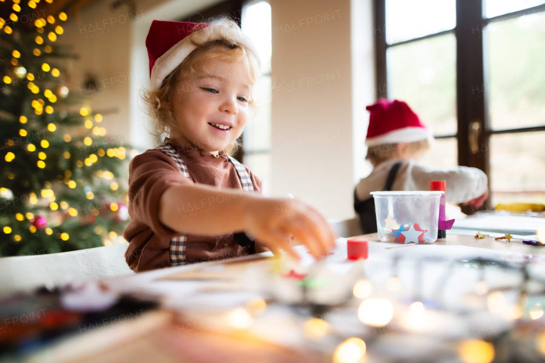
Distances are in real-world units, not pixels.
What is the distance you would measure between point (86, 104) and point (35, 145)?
49 centimetres

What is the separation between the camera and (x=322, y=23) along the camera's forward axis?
1.90 meters

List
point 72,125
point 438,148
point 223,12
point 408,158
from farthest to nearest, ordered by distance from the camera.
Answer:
point 223,12 > point 72,125 > point 438,148 > point 408,158

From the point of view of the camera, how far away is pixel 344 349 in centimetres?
23

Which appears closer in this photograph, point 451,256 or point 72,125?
point 451,256

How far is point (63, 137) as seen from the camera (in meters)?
2.09

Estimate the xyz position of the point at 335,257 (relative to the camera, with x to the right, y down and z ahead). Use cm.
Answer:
(9, 11, 53)

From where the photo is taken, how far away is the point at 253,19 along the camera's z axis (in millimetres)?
2512

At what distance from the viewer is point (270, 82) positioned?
228cm

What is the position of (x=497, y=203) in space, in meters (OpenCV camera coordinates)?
(1.03, 0.10, 1.63)

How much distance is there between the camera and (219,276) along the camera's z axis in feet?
1.33

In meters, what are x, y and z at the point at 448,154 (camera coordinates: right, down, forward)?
(0.86, -0.13, 1.74)

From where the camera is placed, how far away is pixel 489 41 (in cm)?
162

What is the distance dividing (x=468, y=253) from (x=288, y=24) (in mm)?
1834

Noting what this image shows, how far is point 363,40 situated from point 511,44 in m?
0.66

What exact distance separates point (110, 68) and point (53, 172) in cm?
178

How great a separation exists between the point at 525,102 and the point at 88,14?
397cm

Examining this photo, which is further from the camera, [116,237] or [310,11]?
[116,237]

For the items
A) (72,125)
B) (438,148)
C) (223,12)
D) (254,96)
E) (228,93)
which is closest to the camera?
(228,93)

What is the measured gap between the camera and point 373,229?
3.96 ft

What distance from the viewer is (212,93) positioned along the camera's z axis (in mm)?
781

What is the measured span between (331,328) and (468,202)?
1386 mm

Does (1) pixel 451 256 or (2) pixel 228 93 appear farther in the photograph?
(2) pixel 228 93
